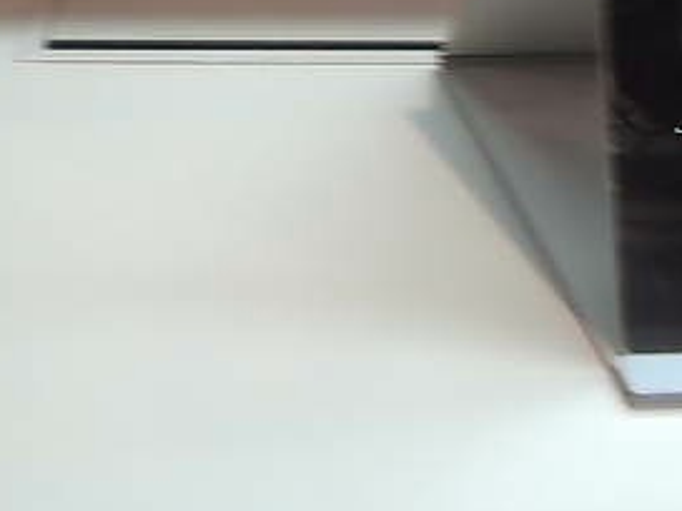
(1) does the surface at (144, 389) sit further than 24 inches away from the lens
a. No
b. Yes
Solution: a
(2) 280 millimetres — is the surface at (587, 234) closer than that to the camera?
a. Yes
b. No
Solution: b
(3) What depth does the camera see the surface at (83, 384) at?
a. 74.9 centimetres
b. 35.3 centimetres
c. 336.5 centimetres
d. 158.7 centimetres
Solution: b
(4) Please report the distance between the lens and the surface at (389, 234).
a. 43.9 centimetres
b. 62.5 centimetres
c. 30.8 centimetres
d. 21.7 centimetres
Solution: a
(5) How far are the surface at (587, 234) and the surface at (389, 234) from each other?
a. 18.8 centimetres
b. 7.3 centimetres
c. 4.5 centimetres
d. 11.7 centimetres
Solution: b
